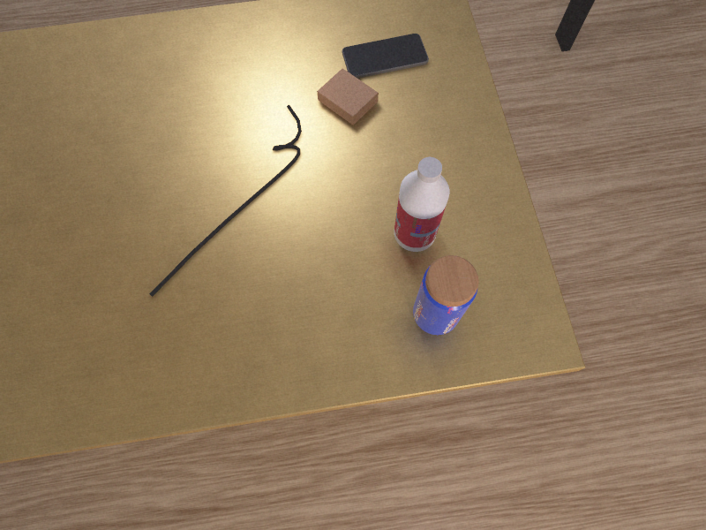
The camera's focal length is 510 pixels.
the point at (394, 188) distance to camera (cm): 84.1
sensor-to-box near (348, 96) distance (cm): 88.1
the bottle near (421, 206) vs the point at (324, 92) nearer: bottle near (421, 206)
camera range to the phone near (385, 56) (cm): 93.4
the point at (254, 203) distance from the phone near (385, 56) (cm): 37.1
